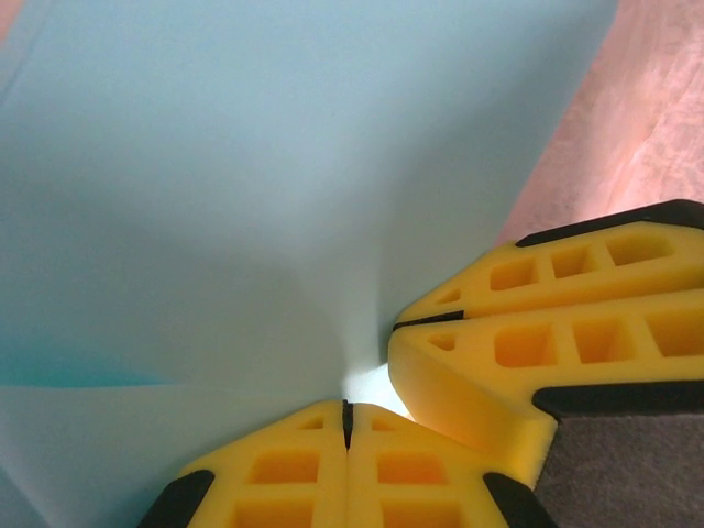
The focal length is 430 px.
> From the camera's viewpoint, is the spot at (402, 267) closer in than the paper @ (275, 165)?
nope
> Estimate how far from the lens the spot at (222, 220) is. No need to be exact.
0.06 meters
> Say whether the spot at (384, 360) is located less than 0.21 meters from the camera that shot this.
yep
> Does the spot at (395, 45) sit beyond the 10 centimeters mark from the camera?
nope
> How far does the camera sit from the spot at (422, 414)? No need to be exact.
0.09 meters
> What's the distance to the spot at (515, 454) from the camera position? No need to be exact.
0.06 meters
